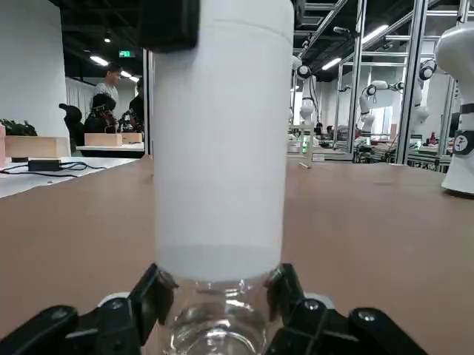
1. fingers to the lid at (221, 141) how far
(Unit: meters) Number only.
0.086
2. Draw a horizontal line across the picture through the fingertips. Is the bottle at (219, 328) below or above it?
below
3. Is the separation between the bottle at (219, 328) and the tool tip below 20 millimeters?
no
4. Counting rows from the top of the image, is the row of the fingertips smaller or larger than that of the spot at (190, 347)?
smaller
